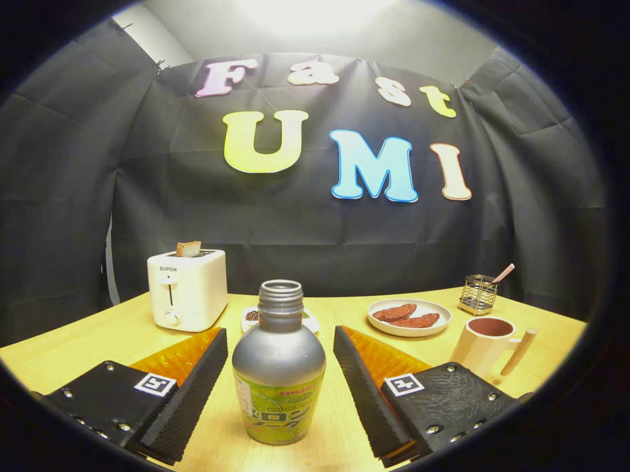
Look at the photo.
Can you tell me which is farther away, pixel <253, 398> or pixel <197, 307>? pixel <197, 307>
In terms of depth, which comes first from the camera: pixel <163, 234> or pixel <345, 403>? pixel <345, 403>
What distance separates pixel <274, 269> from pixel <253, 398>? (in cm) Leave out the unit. 58.6
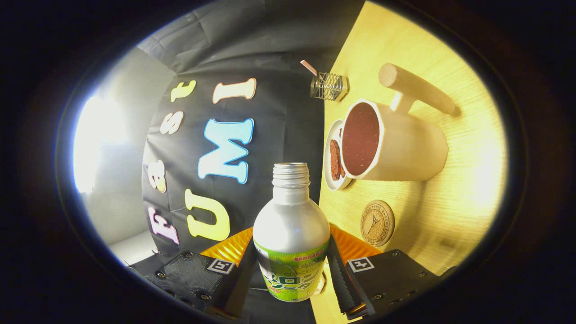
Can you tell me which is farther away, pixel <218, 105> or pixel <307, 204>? pixel <218, 105>
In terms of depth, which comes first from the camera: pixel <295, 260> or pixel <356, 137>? pixel <295, 260>
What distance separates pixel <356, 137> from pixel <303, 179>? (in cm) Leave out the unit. 9.0
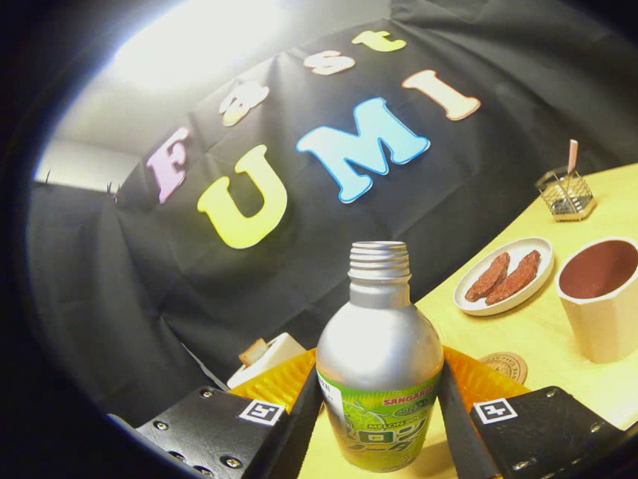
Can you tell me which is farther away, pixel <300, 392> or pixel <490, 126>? pixel <490, 126>
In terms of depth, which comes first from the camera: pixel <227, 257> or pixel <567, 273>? pixel <567, 273>
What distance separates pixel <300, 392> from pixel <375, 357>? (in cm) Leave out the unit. 4.0
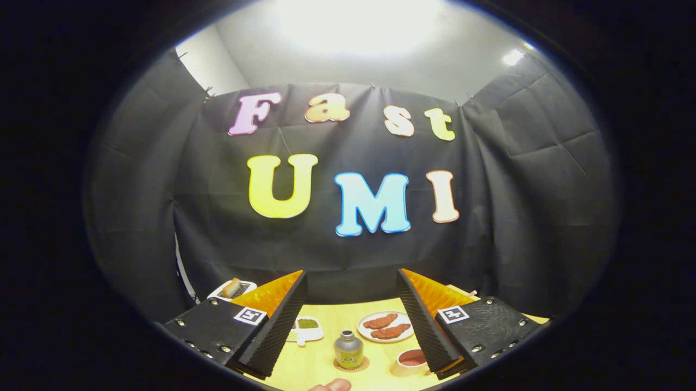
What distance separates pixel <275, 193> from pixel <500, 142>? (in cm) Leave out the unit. 114.8
